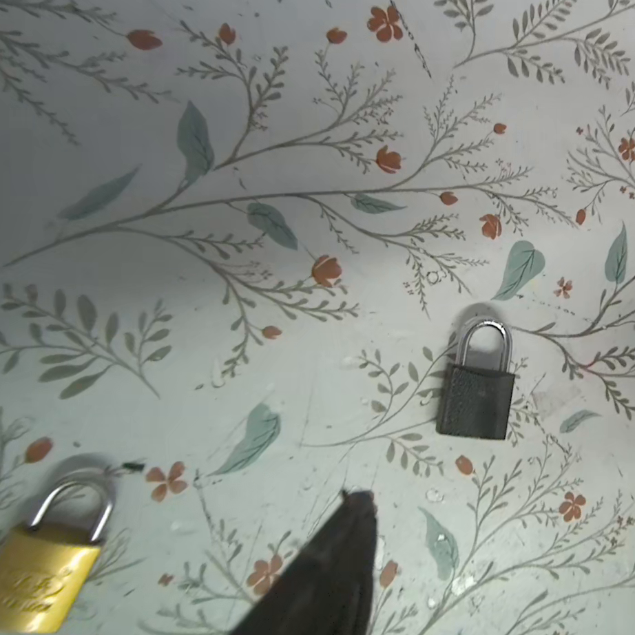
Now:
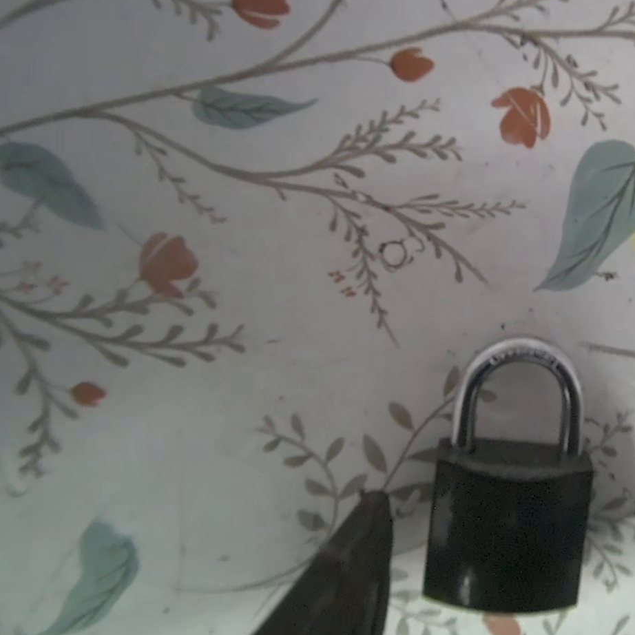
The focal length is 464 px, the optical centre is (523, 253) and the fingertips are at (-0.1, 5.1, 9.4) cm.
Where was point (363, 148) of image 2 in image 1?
[424, 229]
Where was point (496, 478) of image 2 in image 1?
[477, 372]
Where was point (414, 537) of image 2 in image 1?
[427, 416]
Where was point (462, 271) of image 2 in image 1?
[461, 288]
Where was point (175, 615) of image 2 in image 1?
[295, 460]
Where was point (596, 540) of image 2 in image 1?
[510, 419]
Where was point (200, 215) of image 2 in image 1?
[346, 249]
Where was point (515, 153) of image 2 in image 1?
[487, 240]
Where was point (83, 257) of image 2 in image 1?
[283, 262]
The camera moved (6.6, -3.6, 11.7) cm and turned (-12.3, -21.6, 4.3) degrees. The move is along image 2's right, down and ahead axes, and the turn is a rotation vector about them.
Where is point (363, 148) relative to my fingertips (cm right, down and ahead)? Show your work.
Match in image 1: (424, 229)
Lens distortion: small
With the camera's turn undone = (424, 229) rotated by (12.3, 21.6, -4.3) degrees = (596, 127)
Shift in x = 596 - 363 = 233 px
Pixels from centre = 596 - 523 = 73 px
Depth = (focal length × move right - pixels from centre × move ahead) / shift = (464 × 6.6 - 73 × 11.7) / 233 = (3062.4 - 854.1) / 233 = 2208.3 / 233 = 9.5 cm
Right of the camera = (x - centre x) × depth / focal length = (363 - 523) × 9.5 / 464 = -3.3 cm
Down from the camera = (y - centre y) × depth / focal length = (148 - 253) × 9.5 / 464 = -2.1 cm
Offset = (right, down, depth) - fingertips = (-3.3, -2.1, 9.5) - (-0.1, 5.1, 9.4) = (-3.2, -7.2, 0.1) cm
Is that point where the fingertips would close? no
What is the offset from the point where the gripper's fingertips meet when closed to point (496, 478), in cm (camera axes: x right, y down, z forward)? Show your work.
Match in image 1: (477, 372)
Lens distortion: small
With the camera's turn undone = (477, 372) rotated by (12.3, 21.6, -4.3) degrees = (660, 268)
Shift in y = 268 - 478 = -210 px
Pixels from centre = 268 - 253 = 15 px
Depth = (focal length × move down - pixels from centre × move ahead) / shift = (464 × (-3.6) - 15 × 11.7) / (-210) = (-1670.4 - 175.5) / (-210) = -1845.9 / (-210) = 8.8 cm
Right of the camera ≈ -0.5 cm
Down from the camera ≈ 4.0 cm
Offset = (right, down, depth) - fingertips = (-0.5, 4.0, 8.8) - (-0.1, 5.1, 9.4) = (-0.4, -1.1, -0.6) cm
Is that point where the fingertips would close? maybe
